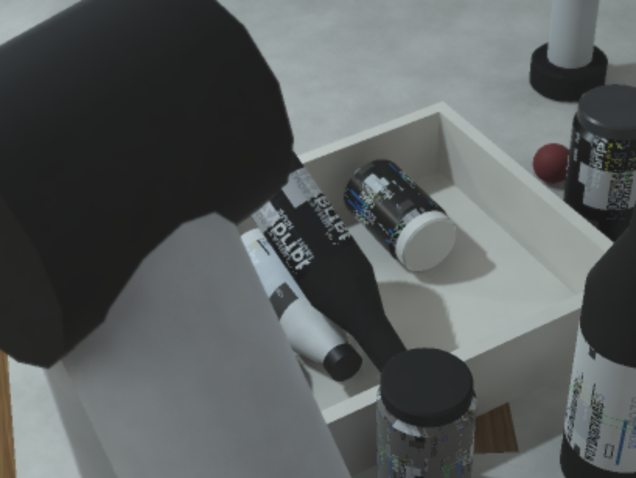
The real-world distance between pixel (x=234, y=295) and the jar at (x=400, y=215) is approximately 69.3 cm.
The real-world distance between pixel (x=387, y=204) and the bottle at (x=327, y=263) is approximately 15.5 cm.
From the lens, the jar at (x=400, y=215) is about 104.3 cm away.
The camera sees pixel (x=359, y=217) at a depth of 108.9 cm.
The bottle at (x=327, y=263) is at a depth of 92.2 cm.
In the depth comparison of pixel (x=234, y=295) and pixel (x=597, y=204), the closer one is pixel (x=234, y=295).
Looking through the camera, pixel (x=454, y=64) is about 134.0 cm away.
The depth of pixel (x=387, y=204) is 105.6 cm.
